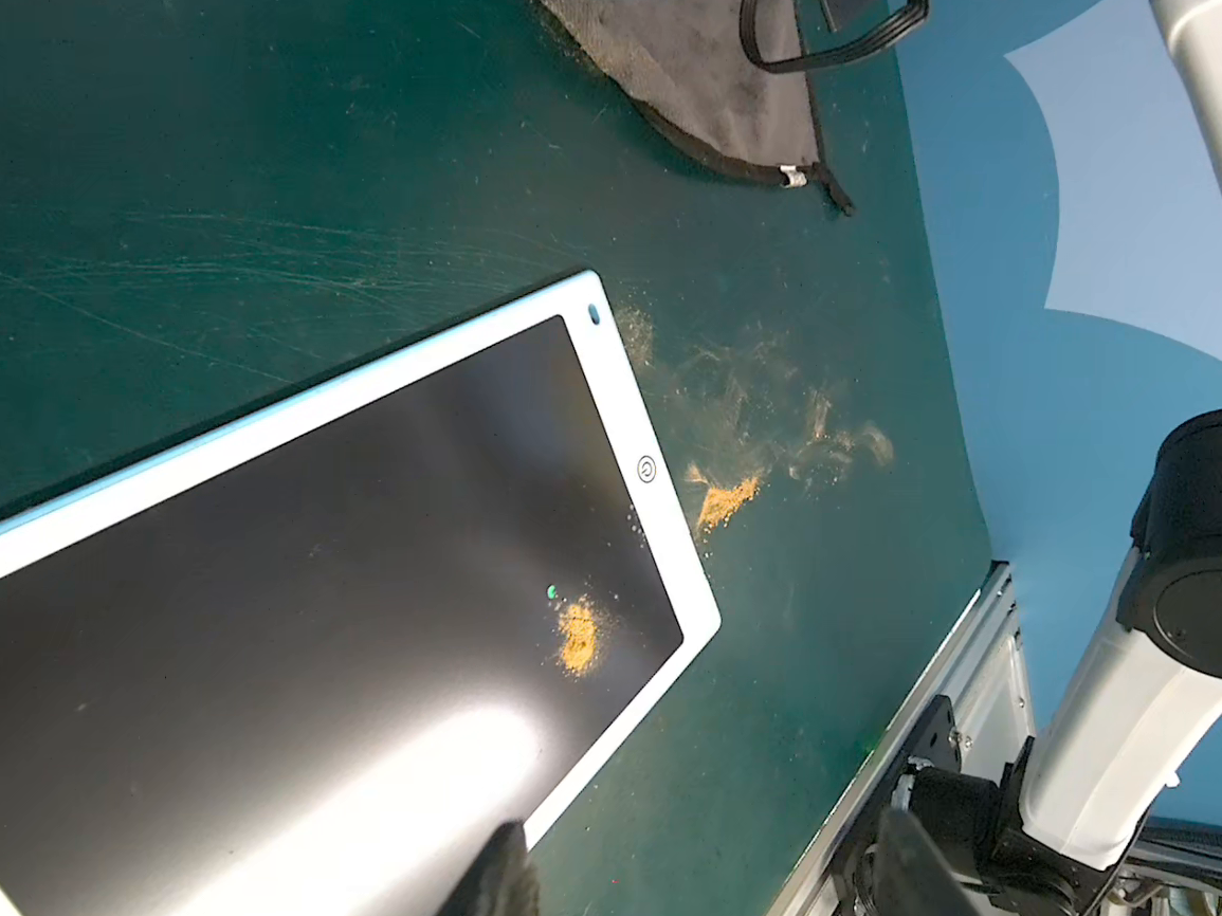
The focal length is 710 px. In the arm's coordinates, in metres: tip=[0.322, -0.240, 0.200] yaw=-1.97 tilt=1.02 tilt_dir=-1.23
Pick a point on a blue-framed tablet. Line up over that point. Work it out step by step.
Blue-framed tablet: at (179, 728)
Spot straight below the gripper: (237, 655)
Offset right in the image: about -0.013 m
Offset up in the image: about -0.018 m
Image right, in the arm's axes = (cos(yaw), sin(yaw)) = (cos(-1.97), sin(-1.97)) = (-0.389, -0.921)
Image up, in the arm's axes = (-sin(yaw), cos(yaw)) = (0.921, -0.389)
Move = offset right * image right + offset up * image up = -0.013 * (-0.389, -0.921) + (-0.018) * (0.921, -0.389) = (-0.012, 0.019) m
New position = tip + move = (0.322, -0.240) + (-0.012, 0.019) = (0.310, -0.221) m
Distance to move = sqrt((-0.012)^2 + 0.019^2) = 0.022 m
Lined up before moving (within 0.02 m)? 0.022 >= 0.02, so no
